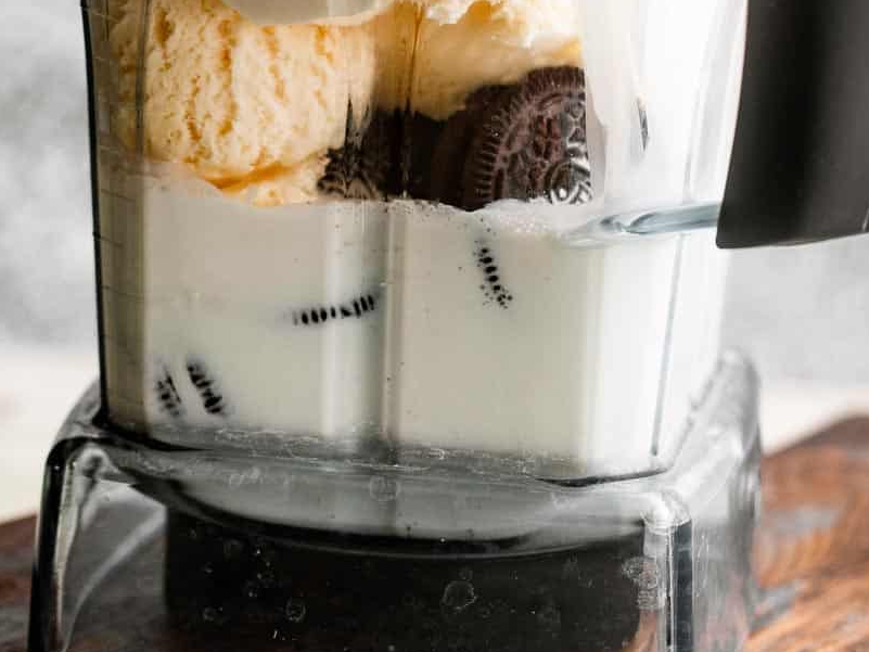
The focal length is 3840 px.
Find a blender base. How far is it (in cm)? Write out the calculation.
Position in the image: (400, 592)
Edges: (37, 570), (745, 582)
Size in the image = √((745 − 37)² + (582 − 570)²) = 708 px
Real size ≈ 12.5 cm
Depth = focal length × real size / size in the image = 3840 × 12.5 / 708 = 67.8 cm
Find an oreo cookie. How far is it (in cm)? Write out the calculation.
Position in the image: (515, 143)
Edges: (427, 191), (584, 109)
Size in the image = √((584 − 427)² + (191 − 109)²) = 177 px
Real size ≈ 3.0 cm
Depth = focal length × real size / size in the image = 3840 × 3.0 / 177 = 65.1 cm
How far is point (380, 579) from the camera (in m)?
0.68
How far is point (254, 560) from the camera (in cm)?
68.2
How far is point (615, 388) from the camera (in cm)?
67.6
